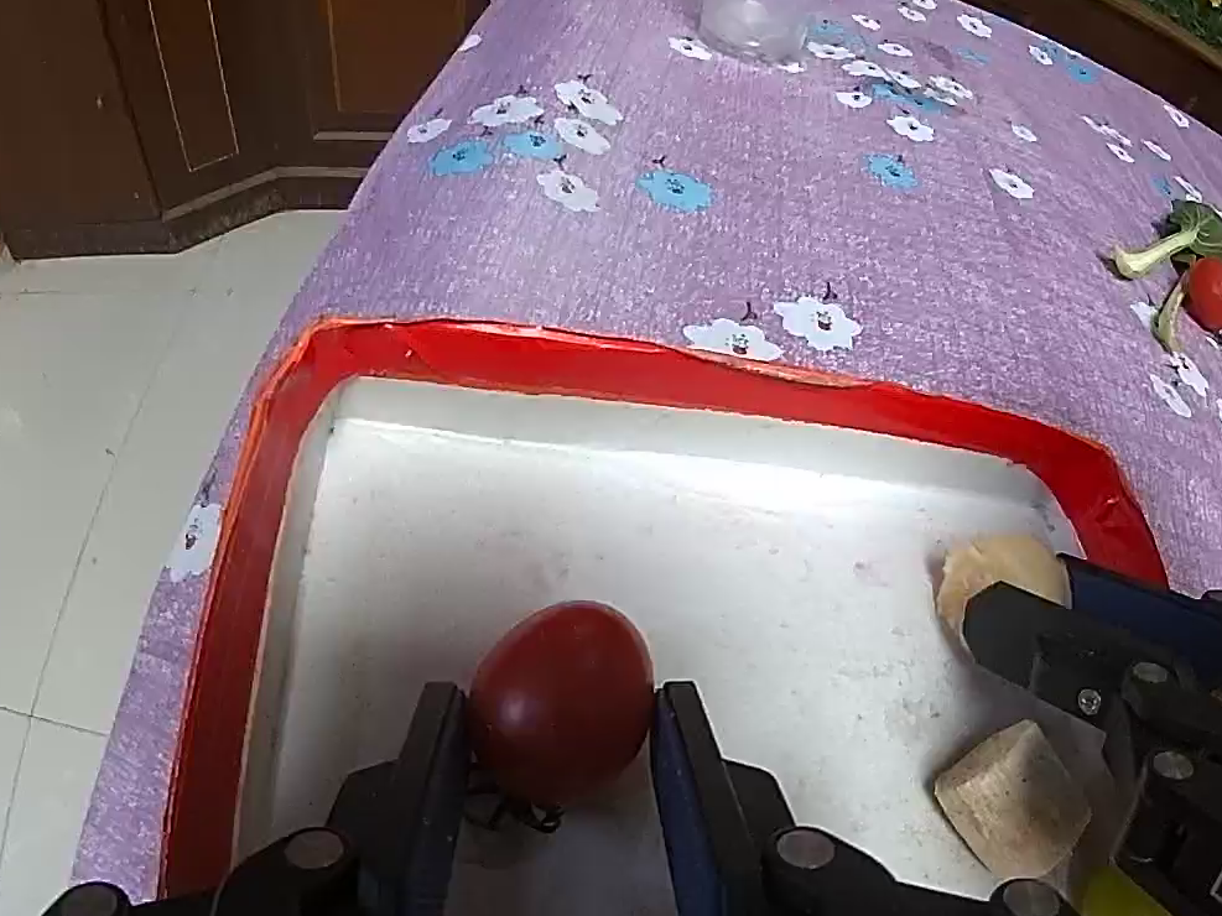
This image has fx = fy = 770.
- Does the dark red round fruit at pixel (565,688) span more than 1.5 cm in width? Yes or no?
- Yes.
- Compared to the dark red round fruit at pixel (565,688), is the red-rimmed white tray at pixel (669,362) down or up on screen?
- Up.
